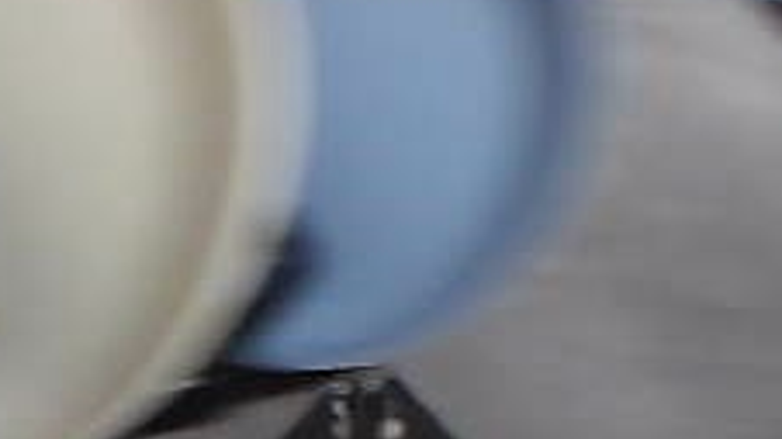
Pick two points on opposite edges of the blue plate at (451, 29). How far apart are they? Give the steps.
Actual size ~ 10.7 cm
Opposite edges: (314, 112), (583, 133)
Size in the image = sqrt((583 - 314)**2 + (133 - 112)**2) = 270 px
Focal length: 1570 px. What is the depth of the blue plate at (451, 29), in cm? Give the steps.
Distance = focal length * actual size / size in the image = 1570 * 10.7 / 270 = 62.2 cm
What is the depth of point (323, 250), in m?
0.589
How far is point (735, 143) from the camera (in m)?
0.943
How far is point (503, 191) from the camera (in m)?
0.582
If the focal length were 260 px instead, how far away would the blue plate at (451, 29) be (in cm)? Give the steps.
Distance = focal length * actual size / size in the image = 260 * 10.7 / 270 = 10.3 cm
